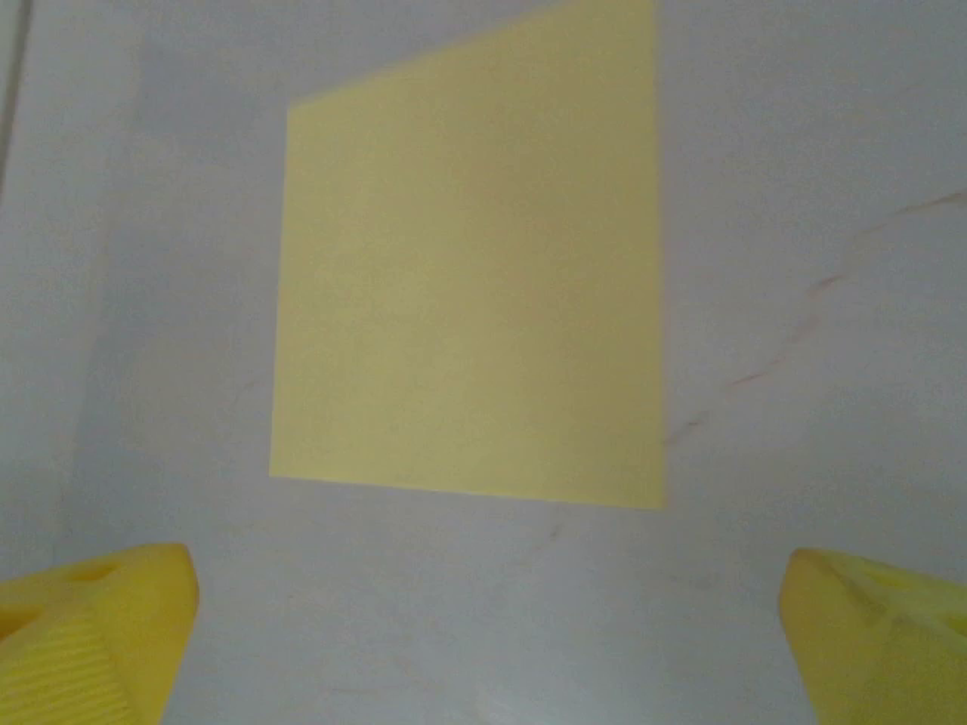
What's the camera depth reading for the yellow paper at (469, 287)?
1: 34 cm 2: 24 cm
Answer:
2
